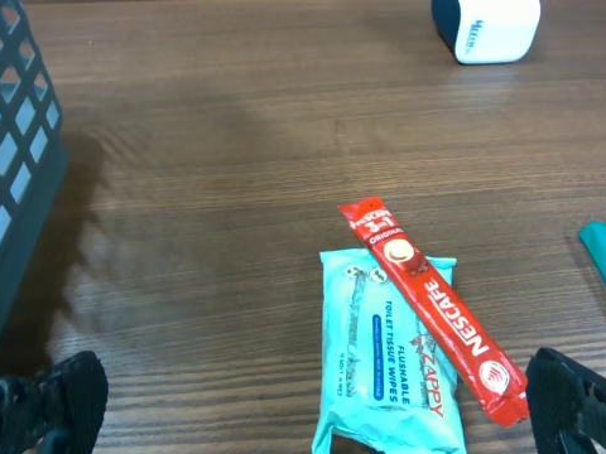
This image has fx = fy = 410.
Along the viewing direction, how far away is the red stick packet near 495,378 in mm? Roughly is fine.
198
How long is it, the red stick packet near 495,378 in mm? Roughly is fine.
151
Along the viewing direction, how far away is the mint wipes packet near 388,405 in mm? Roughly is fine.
189
